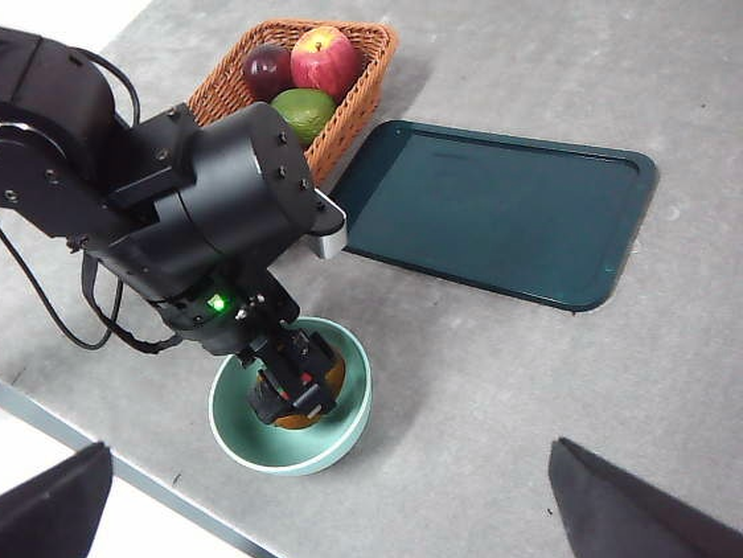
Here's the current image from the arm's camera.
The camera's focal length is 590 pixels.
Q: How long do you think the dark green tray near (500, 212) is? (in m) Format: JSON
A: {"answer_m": 0.269}
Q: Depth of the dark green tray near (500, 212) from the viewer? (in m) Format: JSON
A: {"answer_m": 0.513}
